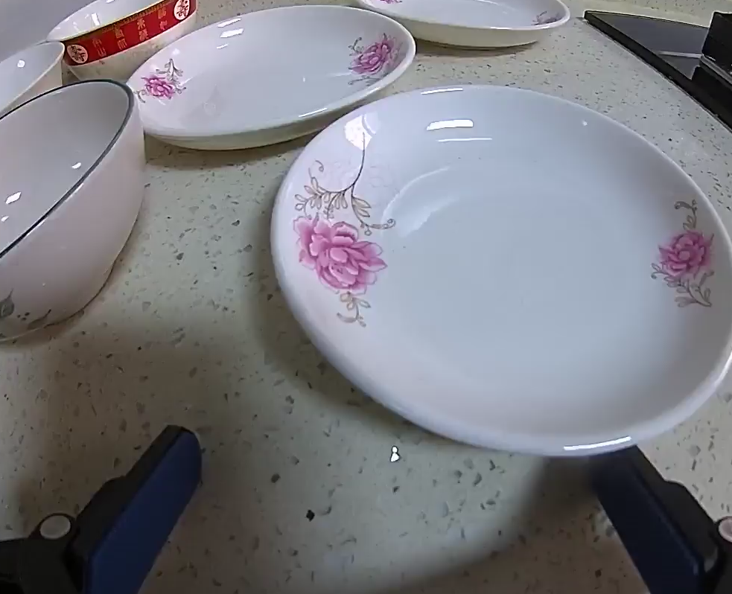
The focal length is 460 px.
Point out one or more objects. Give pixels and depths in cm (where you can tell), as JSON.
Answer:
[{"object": "red-banded bowl", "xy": [132, 24]}, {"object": "large plate", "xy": [508, 269], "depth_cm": 15.5}, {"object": "green-rimmed bowl", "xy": [24, 217]}]

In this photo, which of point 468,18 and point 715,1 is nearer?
point 468,18

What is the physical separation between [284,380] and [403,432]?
4.0cm

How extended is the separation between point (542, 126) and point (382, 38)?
12.1 cm

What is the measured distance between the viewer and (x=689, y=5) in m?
0.34

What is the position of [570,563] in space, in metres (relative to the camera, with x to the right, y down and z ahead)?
(0.054, 0.071, 0.099)

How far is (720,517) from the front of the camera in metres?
0.10

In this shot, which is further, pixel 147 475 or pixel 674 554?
pixel 147 475

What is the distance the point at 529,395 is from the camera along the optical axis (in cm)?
12.5

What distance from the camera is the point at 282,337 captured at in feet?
0.49

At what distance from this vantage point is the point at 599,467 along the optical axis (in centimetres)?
10.2

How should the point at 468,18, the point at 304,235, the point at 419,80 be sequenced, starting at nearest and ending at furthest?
1. the point at 304,235
2. the point at 419,80
3. the point at 468,18

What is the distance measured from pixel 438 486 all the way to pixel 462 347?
0.04 m

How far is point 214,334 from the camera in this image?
153 millimetres

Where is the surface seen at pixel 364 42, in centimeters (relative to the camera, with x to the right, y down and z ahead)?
(-0.3, -15.5, 25.0)

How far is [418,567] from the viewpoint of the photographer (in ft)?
0.34

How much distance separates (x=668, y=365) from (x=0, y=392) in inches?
9.62

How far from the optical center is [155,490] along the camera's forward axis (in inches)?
3.41
